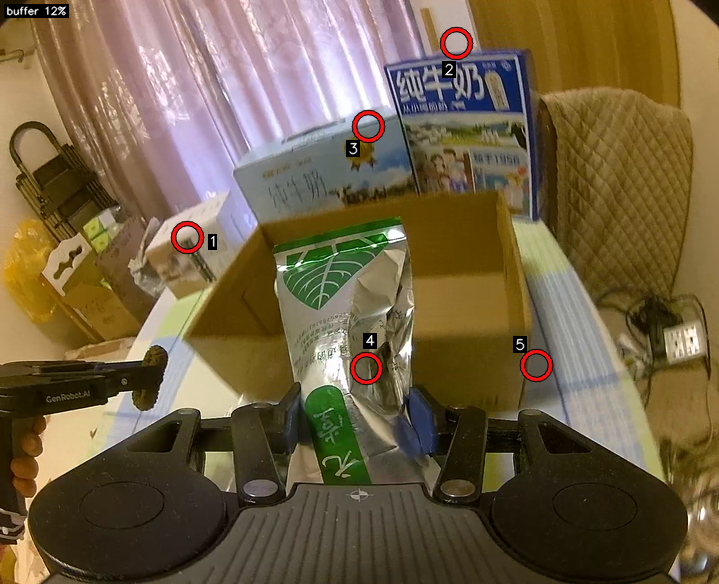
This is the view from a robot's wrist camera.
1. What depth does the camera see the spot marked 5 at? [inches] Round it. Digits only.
13
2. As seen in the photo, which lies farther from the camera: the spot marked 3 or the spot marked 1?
spot marked 1
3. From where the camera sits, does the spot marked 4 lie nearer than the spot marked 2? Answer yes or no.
Yes
